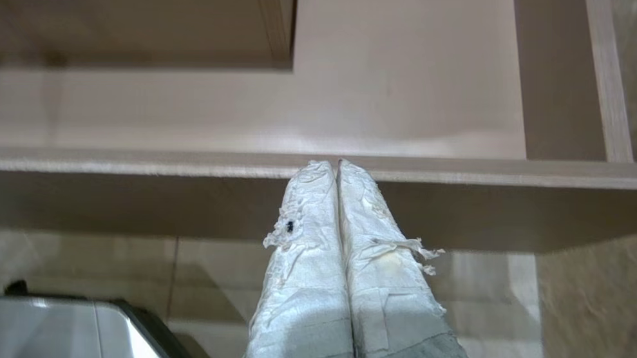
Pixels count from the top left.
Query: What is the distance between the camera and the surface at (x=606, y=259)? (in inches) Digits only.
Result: 20.2
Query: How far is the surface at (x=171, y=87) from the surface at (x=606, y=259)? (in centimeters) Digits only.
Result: 55.0
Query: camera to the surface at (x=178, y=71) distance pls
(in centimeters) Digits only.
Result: 47.5
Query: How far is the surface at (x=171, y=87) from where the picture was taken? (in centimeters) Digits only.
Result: 46.9
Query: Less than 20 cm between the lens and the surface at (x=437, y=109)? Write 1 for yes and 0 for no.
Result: 0
